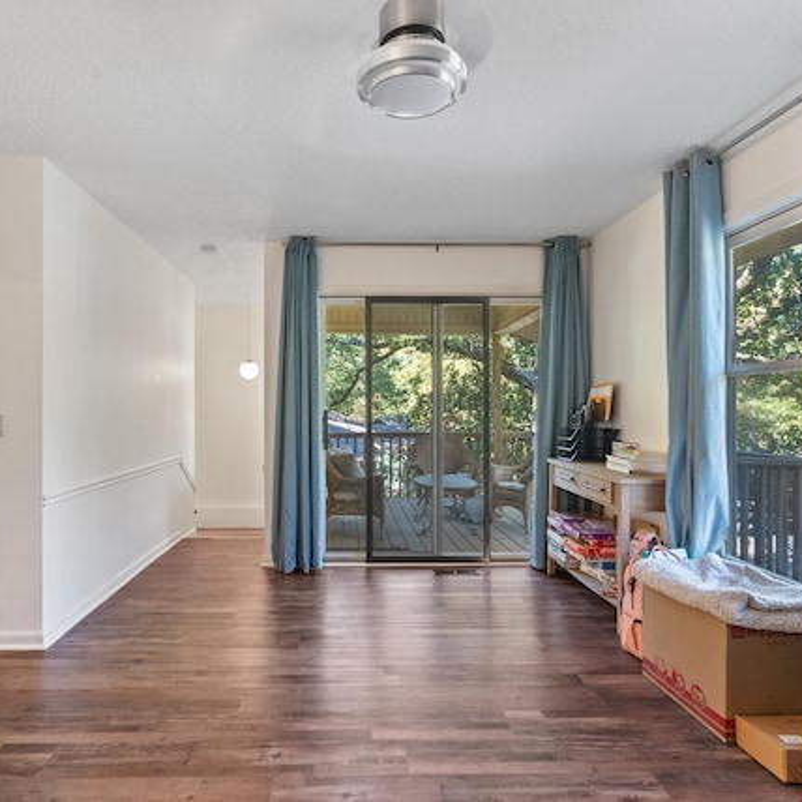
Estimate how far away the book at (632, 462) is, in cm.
320.1
